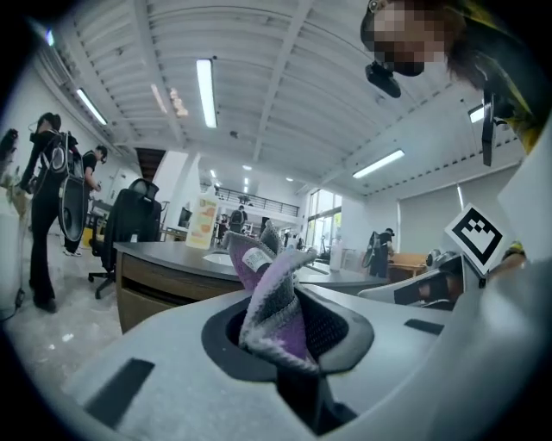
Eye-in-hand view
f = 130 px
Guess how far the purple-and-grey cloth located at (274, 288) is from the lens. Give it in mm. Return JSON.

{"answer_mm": 68}

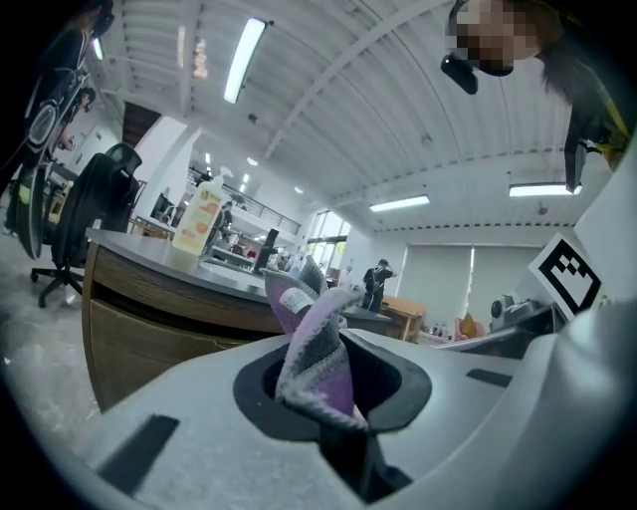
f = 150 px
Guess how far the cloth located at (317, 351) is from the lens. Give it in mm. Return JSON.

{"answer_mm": 73}

